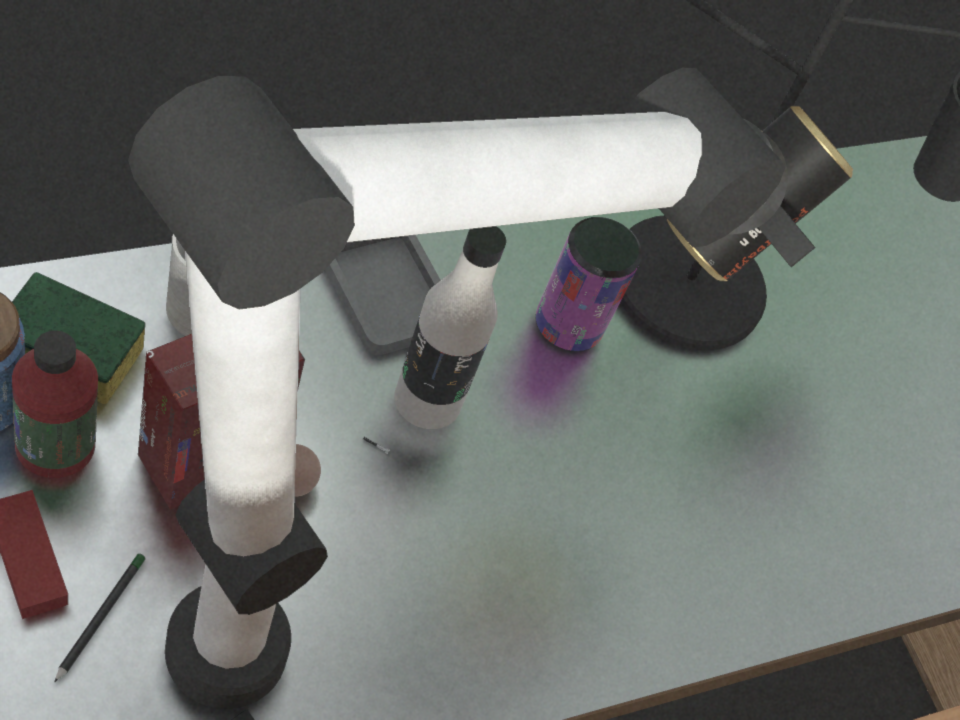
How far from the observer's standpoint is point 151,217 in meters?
2.414

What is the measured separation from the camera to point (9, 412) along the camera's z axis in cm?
122.9

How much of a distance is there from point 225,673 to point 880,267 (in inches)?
31.32

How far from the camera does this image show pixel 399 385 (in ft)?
4.351

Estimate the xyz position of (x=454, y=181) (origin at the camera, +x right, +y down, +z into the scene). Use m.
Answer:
(-0.012, -0.085, 0.740)

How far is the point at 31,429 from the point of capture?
1178 millimetres

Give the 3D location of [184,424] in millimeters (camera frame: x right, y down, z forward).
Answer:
(-217, 47, 1136)

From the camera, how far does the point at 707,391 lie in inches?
56.18

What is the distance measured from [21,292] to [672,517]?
581 millimetres

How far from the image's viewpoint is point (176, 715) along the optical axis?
3.773ft

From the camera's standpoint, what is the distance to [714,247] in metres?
1.091

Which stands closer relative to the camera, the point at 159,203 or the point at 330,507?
the point at 159,203

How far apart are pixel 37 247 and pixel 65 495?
119.2cm

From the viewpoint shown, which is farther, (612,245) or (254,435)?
(612,245)

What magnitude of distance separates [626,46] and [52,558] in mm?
1938

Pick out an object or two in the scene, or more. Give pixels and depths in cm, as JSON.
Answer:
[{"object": "bottle", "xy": [55, 407], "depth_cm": 115.3}]

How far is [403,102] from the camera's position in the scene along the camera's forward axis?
2.667 metres
